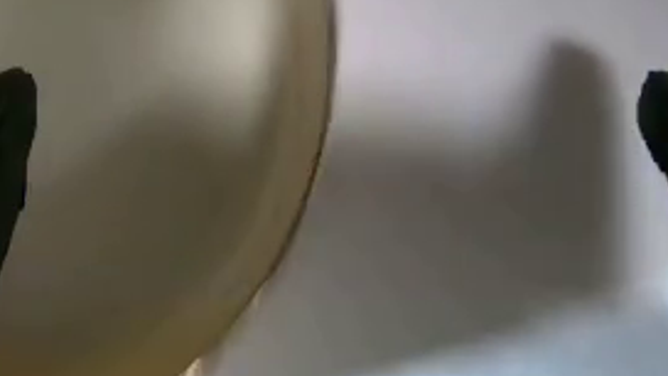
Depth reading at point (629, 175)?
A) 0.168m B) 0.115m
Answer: A) 0.168m
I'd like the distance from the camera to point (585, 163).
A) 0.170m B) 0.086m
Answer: A) 0.170m
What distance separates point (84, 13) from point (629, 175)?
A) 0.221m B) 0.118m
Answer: B) 0.118m
